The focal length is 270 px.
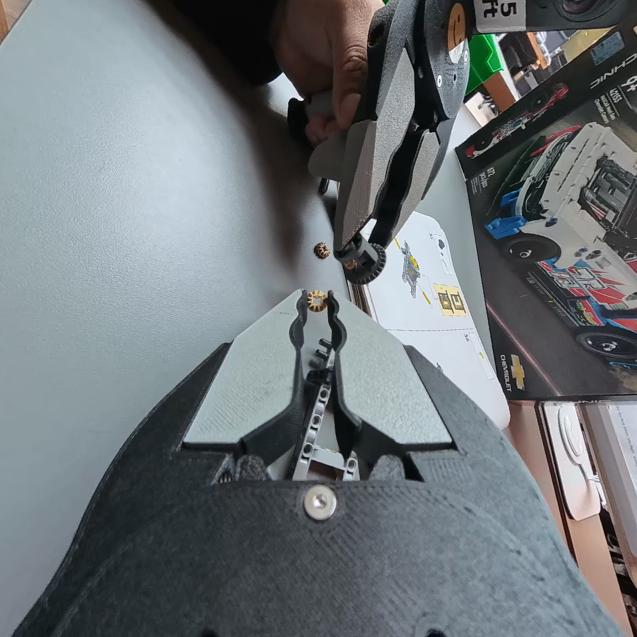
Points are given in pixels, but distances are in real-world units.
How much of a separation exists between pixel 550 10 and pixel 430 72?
6.0 cm

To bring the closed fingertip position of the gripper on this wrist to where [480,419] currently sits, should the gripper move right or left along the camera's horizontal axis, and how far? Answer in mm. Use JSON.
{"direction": "right", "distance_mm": 43}

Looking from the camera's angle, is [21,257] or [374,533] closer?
[374,533]

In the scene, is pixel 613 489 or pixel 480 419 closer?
pixel 480 419

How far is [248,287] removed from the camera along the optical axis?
16.7 centimetres

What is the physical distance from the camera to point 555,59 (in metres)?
2.562

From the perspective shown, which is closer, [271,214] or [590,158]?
[271,214]

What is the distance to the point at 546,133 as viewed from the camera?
388mm

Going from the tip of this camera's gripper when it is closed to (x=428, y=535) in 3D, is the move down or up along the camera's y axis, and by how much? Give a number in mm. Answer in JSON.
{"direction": "down", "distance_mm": 51}

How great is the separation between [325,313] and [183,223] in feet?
0.352

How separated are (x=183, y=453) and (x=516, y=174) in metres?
0.544

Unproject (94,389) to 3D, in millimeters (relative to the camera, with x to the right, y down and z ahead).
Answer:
(-94, 30, 112)

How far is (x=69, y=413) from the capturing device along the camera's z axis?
106 millimetres

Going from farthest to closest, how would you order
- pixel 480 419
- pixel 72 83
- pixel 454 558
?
1. pixel 72 83
2. pixel 480 419
3. pixel 454 558

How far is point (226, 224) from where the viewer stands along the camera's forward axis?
0.170 metres

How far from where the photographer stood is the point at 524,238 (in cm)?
37.4

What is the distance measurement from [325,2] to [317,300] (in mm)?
179

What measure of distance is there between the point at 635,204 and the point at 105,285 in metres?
0.490

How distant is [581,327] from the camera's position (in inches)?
11.72

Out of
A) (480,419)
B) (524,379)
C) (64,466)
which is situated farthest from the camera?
(524,379)

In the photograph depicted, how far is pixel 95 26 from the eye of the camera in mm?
153

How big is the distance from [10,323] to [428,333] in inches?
11.08

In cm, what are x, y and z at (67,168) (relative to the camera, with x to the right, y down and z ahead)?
(-12.0, -7.2, 12.7)

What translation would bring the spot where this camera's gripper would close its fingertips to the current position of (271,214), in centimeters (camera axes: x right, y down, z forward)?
(-3.4, -6.2, 4.2)

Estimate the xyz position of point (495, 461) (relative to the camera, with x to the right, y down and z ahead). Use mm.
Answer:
(40, 32, 60)

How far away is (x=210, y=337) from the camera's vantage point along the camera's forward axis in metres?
0.145

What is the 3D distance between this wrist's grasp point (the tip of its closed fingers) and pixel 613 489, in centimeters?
42.7
